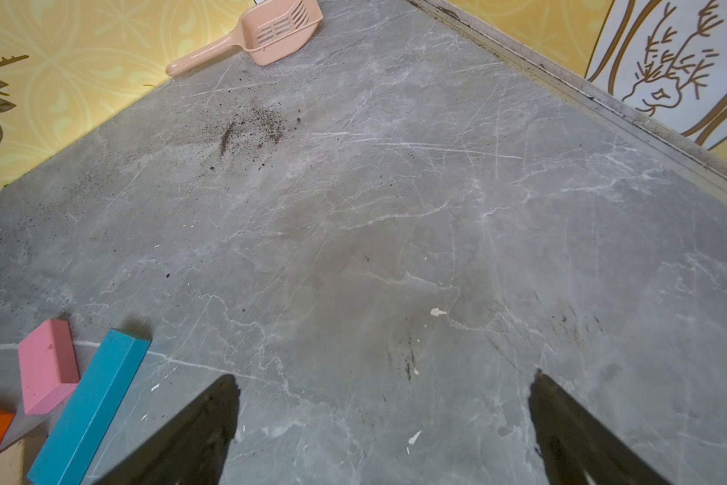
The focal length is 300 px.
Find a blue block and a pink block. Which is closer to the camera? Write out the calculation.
Blue block: at (62, 461), depth ≈ 19.6 cm
Pink block: at (47, 355), depth ≈ 23.5 cm
Depths: 19.6 < 23.5
Closer to the camera: blue block
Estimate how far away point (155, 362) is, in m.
0.23
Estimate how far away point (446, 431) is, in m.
0.17
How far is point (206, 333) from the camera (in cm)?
22.7
